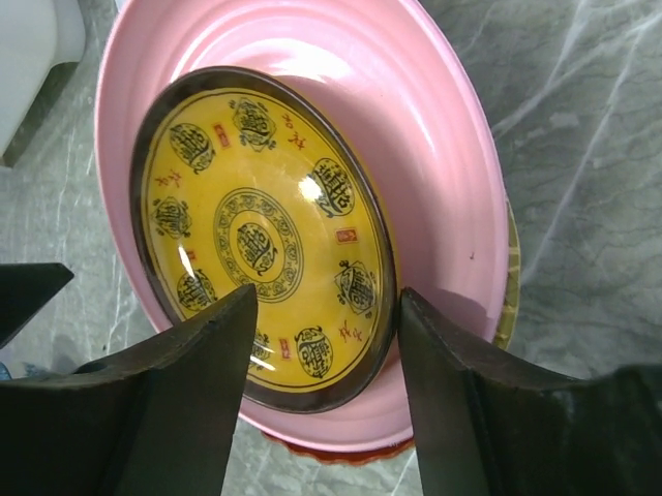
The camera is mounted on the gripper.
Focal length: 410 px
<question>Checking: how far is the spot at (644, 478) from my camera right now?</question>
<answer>33 millimeters.</answer>
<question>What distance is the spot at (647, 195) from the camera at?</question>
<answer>129 millimeters.</answer>
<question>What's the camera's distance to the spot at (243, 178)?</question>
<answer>179 millimeters.</answer>
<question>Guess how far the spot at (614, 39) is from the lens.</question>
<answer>130 millimeters.</answer>
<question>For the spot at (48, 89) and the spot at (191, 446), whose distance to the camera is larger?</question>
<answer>The spot at (48, 89).</answer>
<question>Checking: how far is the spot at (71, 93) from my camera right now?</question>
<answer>380 millimeters.</answer>
